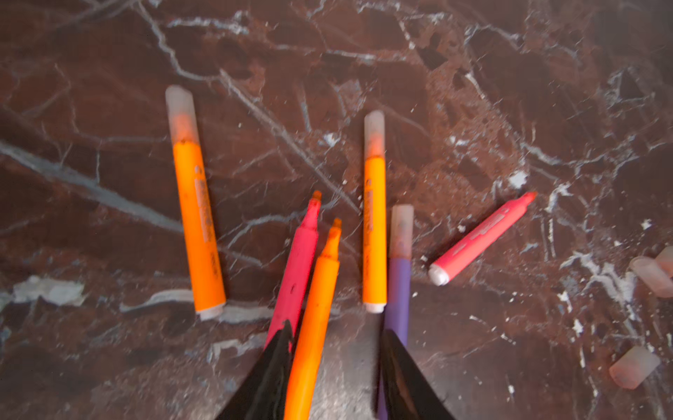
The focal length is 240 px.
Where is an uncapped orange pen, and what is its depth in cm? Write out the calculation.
Position in the image: (316, 309)
Endpoints: (302, 317), (328, 322)
Span in the image = sqrt((328 - 302)^2 + (322 - 317)^2) = 26 px
Real span ≈ 1.6 cm
Depth = focal length * real span / span in the image = 240 * 1.6 / 26 = 14.8 cm
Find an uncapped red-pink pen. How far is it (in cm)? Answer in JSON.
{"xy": [298, 265], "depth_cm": 14.5}
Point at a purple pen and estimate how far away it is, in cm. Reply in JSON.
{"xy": [399, 277], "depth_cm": 15.5}
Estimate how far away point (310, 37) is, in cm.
19.3
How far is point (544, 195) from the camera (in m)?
0.22
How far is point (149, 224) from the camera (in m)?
0.14
